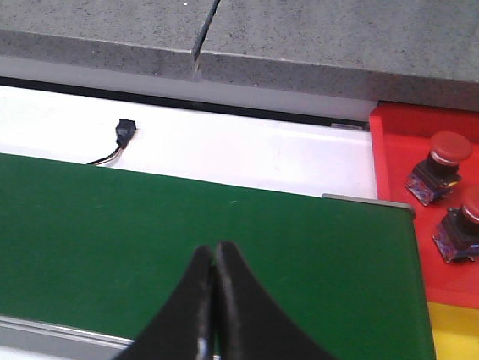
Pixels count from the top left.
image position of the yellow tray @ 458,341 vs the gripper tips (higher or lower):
Lower
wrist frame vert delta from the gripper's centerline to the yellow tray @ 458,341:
193mm down
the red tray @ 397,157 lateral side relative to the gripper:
Right
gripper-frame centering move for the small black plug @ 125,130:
113mm left, then 73mm down
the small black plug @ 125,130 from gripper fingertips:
422mm
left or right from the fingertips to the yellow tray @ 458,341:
Right
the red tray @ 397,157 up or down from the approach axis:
Down
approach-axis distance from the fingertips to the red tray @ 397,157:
372mm
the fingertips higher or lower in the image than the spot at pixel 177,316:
Higher
